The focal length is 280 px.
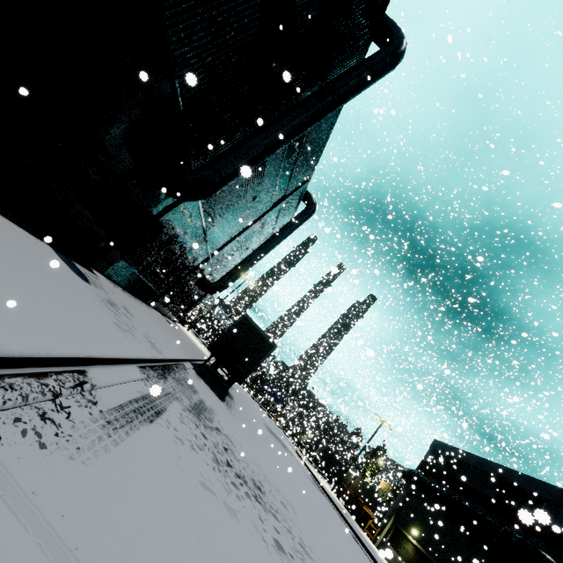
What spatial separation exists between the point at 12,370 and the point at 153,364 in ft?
17.8

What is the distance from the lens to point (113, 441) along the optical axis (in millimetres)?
3508

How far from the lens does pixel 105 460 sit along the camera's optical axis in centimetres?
310

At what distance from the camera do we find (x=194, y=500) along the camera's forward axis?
409 centimetres

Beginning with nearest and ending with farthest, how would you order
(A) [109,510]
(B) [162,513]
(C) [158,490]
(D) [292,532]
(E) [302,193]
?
(A) [109,510] → (B) [162,513] → (C) [158,490] → (D) [292,532] → (E) [302,193]

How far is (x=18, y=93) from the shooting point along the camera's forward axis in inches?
202

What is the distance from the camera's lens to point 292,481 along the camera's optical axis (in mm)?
14000

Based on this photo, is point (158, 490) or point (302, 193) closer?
point (158, 490)

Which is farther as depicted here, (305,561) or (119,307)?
(119,307)

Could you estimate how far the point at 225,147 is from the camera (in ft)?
36.2

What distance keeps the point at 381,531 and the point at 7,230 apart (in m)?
33.3

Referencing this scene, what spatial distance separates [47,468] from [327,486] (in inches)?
1523

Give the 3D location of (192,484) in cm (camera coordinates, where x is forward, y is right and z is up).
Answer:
(443, -141, -319)

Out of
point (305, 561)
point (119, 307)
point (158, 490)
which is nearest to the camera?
point (158, 490)

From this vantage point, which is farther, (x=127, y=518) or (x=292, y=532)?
(x=292, y=532)

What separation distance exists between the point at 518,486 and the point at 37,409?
2831 centimetres

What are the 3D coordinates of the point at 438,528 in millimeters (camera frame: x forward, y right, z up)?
(21609, 12054, -18942)

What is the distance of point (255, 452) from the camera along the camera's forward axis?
37.6 ft

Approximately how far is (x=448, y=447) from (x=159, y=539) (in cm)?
3186

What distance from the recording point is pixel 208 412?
31.8 feet

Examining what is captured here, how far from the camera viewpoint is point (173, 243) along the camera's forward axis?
553 inches

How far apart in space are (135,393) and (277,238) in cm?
1916

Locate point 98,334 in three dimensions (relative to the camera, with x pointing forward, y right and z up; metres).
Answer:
(5.23, -3.39, -0.99)
